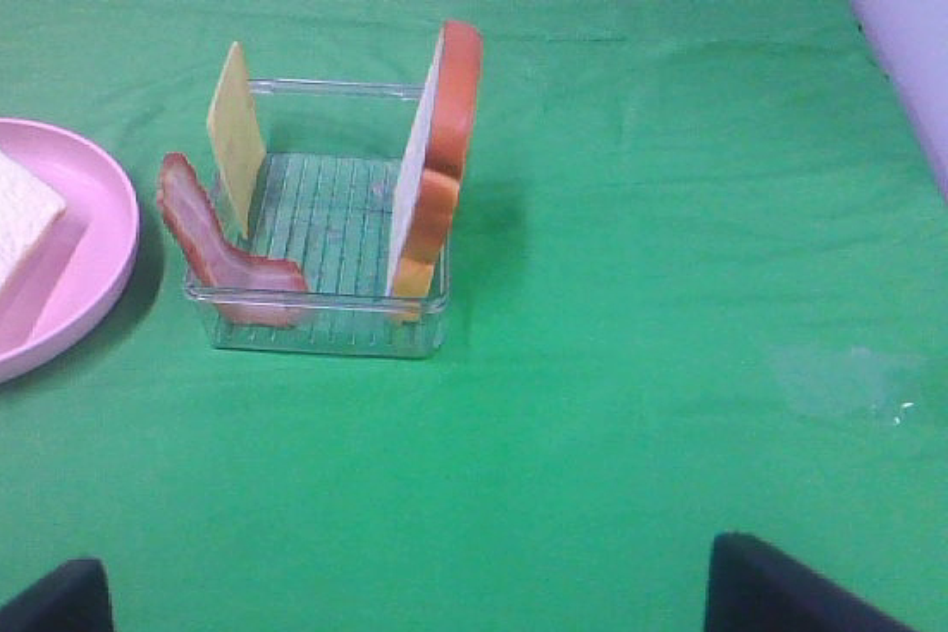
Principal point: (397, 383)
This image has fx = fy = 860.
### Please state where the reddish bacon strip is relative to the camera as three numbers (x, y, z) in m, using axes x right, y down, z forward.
[-0.093, -0.061, 0.449]

